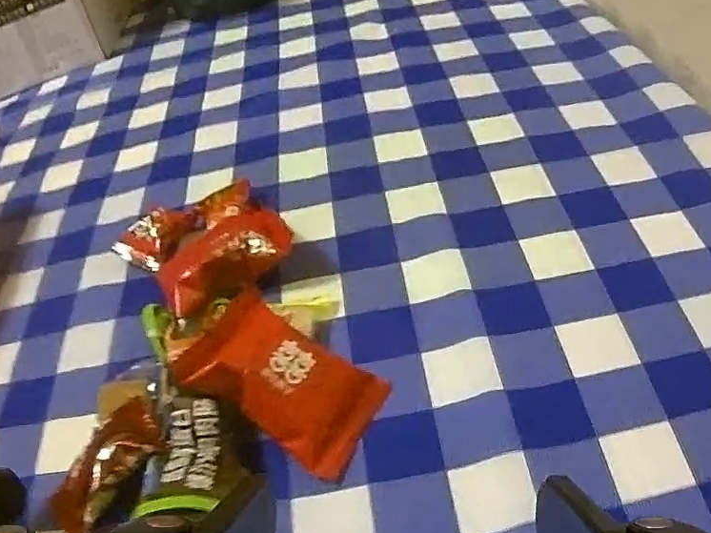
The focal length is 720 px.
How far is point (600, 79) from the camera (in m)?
0.42
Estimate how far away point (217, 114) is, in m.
0.45
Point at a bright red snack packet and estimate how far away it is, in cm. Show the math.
Position in the image: (314, 401)
Opposite edges: (207, 328), (361, 433)
Span in pixels = sqrt((361 - 207)^2 + (433 - 328)^2) = 186 px
Physical span ≈ 6.8 cm
Depth = focal length * physical span / span in pixels = 720 * 6.8 / 186 = 26.3 cm
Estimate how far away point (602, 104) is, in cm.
40.3
